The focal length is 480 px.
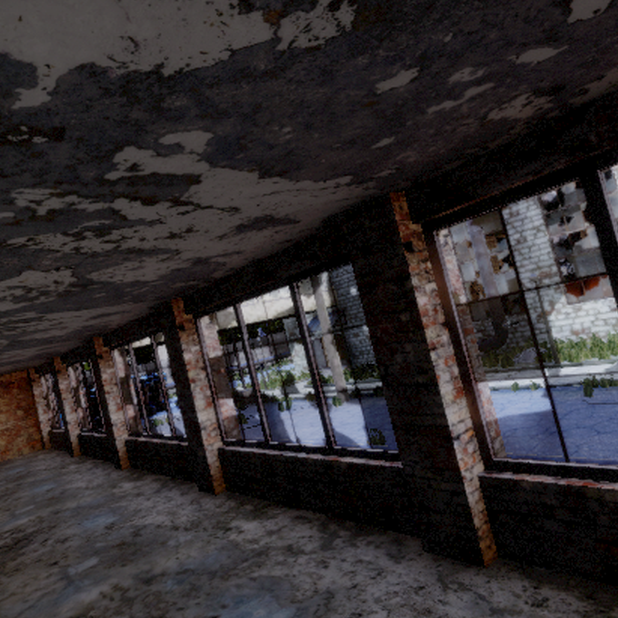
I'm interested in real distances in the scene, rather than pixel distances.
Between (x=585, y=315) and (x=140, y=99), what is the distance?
2376cm

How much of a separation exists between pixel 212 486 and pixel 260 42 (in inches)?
278

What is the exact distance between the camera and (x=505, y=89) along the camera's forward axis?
2.67 meters

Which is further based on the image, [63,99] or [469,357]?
[469,357]

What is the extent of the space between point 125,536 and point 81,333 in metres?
4.45

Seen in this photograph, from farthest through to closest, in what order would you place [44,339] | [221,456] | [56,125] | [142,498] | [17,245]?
[44,339] → [142,498] → [221,456] → [17,245] → [56,125]

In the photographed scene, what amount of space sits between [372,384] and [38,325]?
1940 centimetres

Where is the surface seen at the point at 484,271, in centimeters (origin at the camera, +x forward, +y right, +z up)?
(2364, 796, 171)

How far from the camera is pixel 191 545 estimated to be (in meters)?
5.67

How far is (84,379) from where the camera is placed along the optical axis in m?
23.5

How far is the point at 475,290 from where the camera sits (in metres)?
36.8

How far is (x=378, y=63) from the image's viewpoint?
2.00 meters

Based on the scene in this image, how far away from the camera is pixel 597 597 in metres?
3.53

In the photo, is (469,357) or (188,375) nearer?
(469,357)

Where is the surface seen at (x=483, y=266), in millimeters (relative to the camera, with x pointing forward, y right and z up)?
(23653, 7900, 1925)

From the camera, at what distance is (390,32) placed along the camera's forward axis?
1.80m

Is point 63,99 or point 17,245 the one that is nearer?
point 63,99

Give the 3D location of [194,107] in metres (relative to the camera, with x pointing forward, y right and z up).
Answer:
(1.90, -0.47, 0.81)

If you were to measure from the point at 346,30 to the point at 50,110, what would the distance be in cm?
108

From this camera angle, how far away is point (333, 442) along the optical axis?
5.74m

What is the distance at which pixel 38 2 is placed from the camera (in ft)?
3.80

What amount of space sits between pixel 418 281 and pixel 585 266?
39.1 metres

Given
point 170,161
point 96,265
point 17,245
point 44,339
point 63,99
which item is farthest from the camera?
point 44,339
